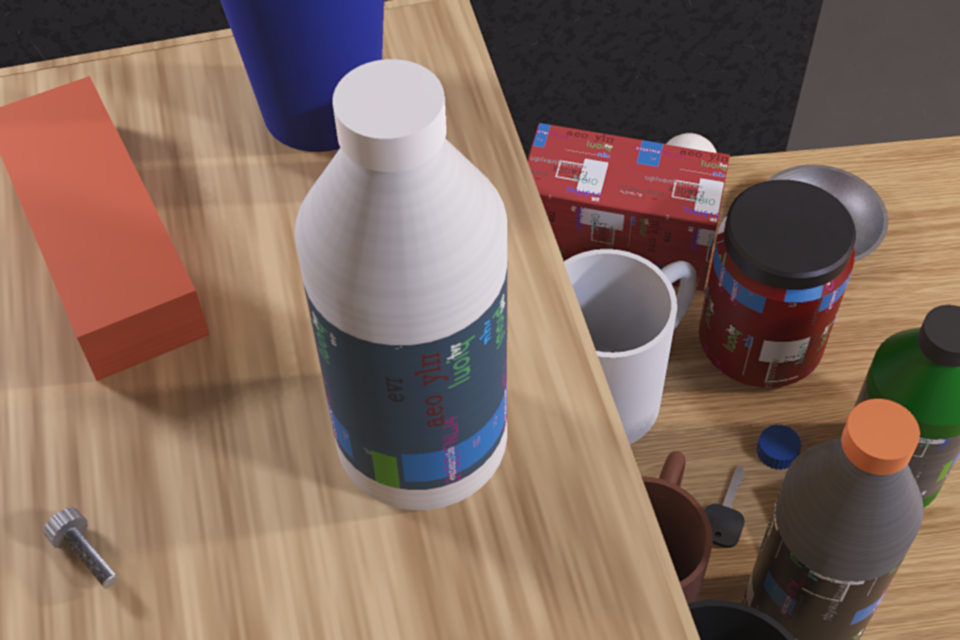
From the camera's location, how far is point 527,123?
52.92 inches

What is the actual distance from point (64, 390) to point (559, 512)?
197mm

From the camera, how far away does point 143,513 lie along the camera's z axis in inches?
18.95

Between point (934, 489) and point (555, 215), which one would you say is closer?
point (934, 489)

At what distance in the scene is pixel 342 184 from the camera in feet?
1.225

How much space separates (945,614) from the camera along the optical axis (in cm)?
73.1

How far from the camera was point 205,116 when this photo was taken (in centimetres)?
59.9

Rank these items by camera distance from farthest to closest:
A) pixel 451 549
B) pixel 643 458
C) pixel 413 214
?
pixel 643 458 > pixel 451 549 > pixel 413 214

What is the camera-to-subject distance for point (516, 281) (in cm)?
54.1

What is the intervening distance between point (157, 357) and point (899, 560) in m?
0.345

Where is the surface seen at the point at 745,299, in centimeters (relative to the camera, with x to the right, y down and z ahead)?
(15.1, -1.2, 75.5)

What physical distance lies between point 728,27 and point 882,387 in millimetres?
651

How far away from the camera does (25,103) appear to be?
564mm

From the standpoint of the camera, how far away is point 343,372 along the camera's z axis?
421 millimetres

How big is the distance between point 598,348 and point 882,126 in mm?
1184

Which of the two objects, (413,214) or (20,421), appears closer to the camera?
(413,214)

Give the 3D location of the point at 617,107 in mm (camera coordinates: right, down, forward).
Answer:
(139, -214, 1340)
